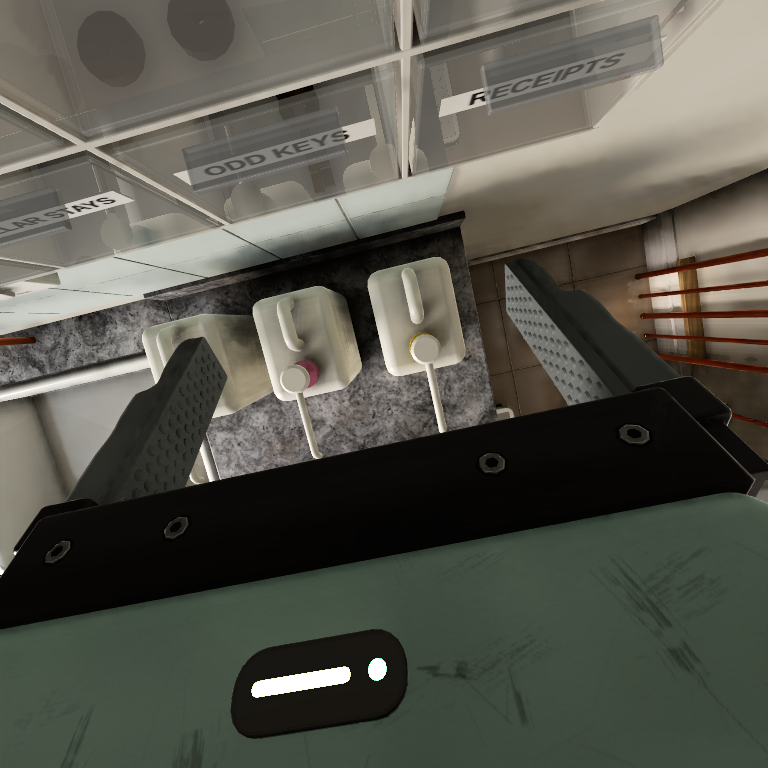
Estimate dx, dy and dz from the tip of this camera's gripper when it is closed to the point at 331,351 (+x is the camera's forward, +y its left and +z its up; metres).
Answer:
(0.483, 0.072, 0.028)

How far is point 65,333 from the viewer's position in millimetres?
876

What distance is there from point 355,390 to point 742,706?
2.742 ft

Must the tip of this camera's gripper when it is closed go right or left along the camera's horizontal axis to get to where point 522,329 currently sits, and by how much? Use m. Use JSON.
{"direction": "right", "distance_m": 0.057}

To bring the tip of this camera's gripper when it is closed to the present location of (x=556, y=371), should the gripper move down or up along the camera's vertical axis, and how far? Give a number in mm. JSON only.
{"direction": "down", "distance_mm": 19}

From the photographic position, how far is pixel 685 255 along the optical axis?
1.412 m

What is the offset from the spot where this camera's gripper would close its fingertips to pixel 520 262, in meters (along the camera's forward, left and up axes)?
(-0.015, -0.056, 0.018)

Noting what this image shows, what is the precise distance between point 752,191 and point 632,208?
28.8cm

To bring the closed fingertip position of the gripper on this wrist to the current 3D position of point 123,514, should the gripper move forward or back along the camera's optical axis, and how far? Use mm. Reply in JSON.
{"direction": "back", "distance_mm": 82}

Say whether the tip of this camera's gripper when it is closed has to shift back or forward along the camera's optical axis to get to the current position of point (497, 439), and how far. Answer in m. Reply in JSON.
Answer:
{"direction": "back", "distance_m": 0.087}

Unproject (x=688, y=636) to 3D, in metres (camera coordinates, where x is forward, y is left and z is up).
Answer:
(0.039, -0.029, -0.024)

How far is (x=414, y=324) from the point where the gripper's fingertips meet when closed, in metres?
0.478

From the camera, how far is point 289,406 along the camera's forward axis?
87.7 cm

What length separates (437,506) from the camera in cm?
5.7

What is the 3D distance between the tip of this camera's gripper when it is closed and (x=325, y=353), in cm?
49.0

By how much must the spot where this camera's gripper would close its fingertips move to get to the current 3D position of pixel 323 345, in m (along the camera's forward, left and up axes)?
(0.481, 0.085, 0.038)

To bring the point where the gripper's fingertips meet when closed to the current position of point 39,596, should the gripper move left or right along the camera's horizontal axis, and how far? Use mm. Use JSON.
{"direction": "left", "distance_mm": 41}

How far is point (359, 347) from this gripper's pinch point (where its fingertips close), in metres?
0.703

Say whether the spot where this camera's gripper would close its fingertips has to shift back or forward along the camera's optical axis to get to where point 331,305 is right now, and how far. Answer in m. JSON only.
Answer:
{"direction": "forward", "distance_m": 0.484}

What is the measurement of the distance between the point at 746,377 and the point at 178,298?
163.8 centimetres
